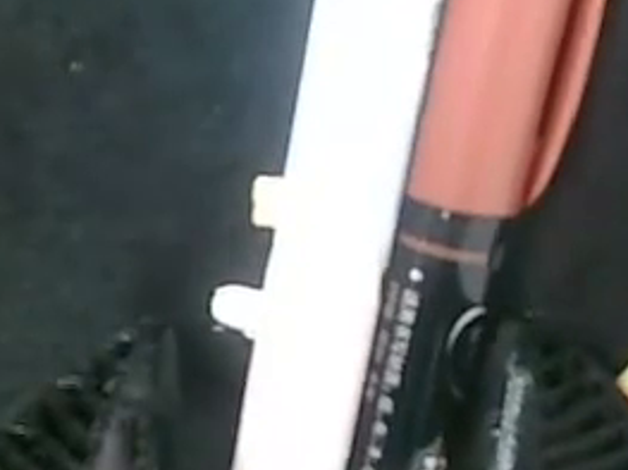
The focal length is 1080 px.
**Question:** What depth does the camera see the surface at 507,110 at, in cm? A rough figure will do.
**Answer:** 11 centimetres

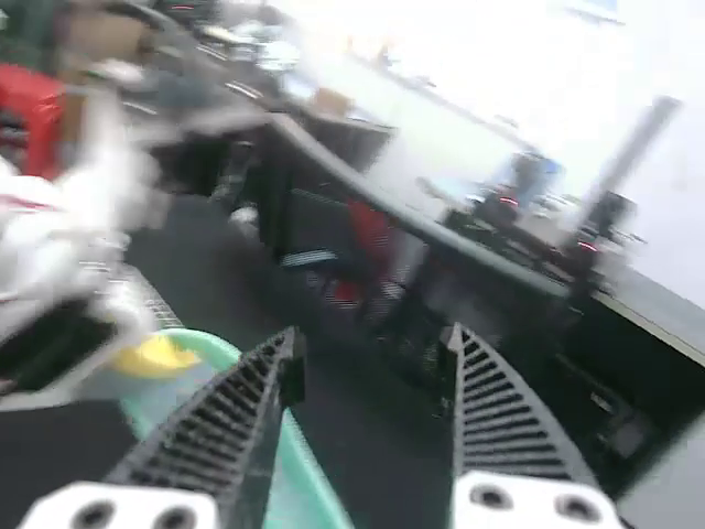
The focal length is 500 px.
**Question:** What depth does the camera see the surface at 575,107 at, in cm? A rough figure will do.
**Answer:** 167 centimetres

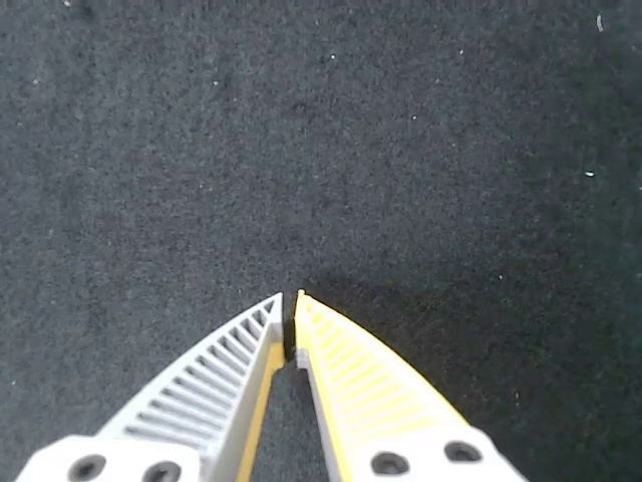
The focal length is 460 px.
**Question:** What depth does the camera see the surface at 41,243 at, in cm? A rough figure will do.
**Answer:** 16 centimetres

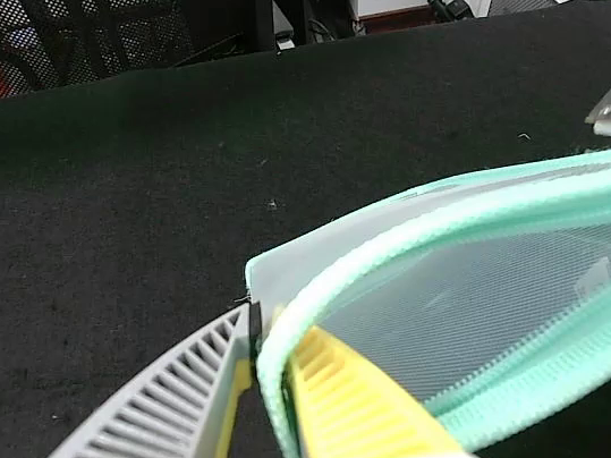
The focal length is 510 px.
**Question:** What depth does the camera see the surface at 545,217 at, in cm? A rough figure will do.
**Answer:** 12 centimetres

